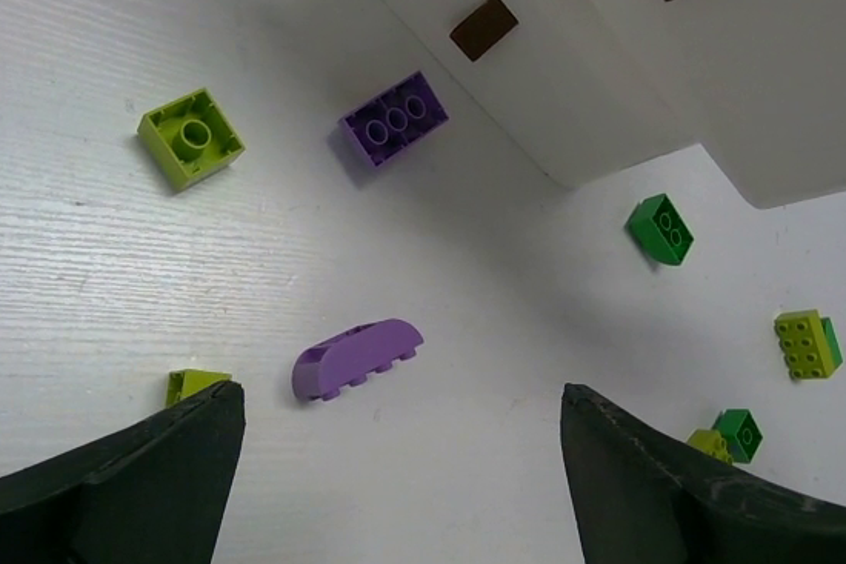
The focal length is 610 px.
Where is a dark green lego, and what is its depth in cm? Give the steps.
Position in the image: (737, 426)
Edges: (726, 412), (755, 455)
Size in pixels = sqrt((755 - 726)^2 + (455 - 412)^2) = 52 px
Actual size: about 4.1 cm
Distance from the camera = focal length * actual size / size in pixels = 610 * 4.1 / 52 = 48.1 cm
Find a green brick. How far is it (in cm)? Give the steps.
Position in the image: (188, 134)
Edges: (155, 159), (224, 115)
Size in pixels = sqrt((224 - 155)^2 + (159 - 115)^2) = 82 px
Actual size: about 3.7 cm
Distance from the camera = focal length * actual size / size in pixels = 610 * 3.7 / 82 = 27.5 cm
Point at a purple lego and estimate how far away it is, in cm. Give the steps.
Position in the image: (337, 361)
Edges: (292, 388), (412, 326)
Size in pixels = sqrt((412 - 292)^2 + (388 - 326)^2) = 135 px
Actual size: about 6.7 cm
Distance from the camera = focal length * actual size / size in pixels = 610 * 6.7 / 135 = 30.3 cm
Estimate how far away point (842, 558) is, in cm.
4.9
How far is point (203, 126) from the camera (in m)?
0.269
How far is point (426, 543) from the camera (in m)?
0.336
